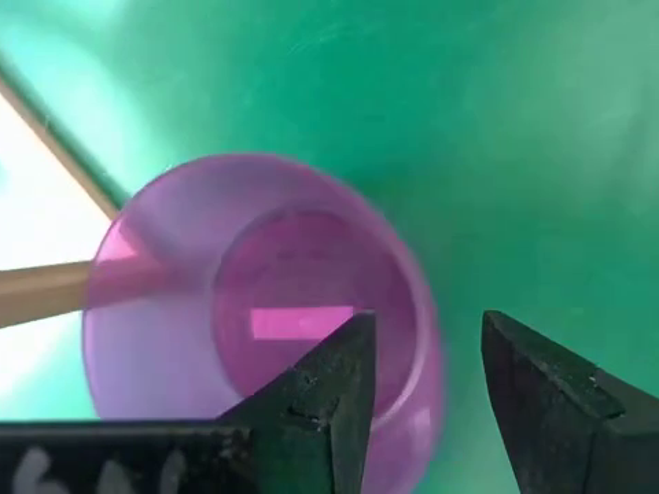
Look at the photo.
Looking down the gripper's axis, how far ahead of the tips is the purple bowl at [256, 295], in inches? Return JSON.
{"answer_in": 2.4}
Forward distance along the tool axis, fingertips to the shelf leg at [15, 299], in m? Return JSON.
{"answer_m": 0.032}
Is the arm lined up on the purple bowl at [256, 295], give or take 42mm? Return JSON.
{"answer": false}
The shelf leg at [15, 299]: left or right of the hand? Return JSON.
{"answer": "left"}
